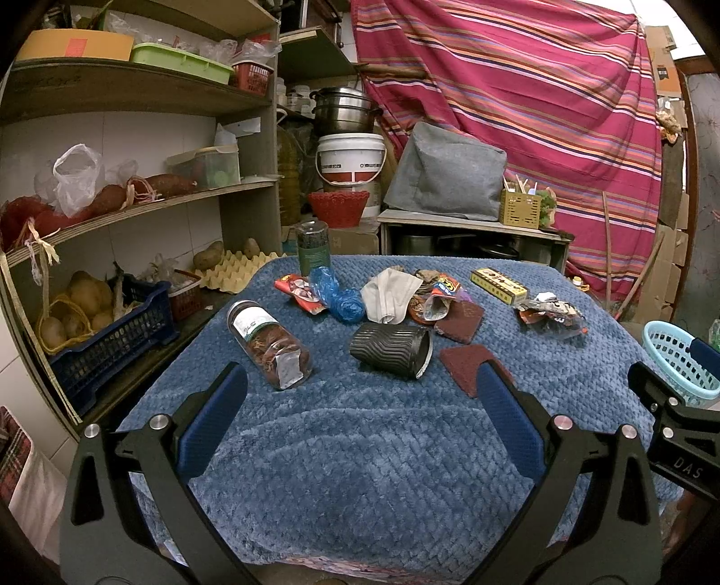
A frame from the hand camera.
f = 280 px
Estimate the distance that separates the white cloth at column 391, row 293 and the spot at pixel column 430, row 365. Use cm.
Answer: 13.1 cm
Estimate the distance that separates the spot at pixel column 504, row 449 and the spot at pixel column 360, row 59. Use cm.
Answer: 158.6 cm
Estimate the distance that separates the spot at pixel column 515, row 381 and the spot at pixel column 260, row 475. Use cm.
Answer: 28.0 cm
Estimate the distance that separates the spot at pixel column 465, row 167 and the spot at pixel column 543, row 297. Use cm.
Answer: 69.7 cm
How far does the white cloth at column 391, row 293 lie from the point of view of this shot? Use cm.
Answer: 40.7 cm
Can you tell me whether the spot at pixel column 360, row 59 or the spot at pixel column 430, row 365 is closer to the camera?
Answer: the spot at pixel column 430, row 365
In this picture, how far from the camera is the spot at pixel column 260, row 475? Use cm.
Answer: 17.9 cm
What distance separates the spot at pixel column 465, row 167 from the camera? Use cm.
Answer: 92.1 cm
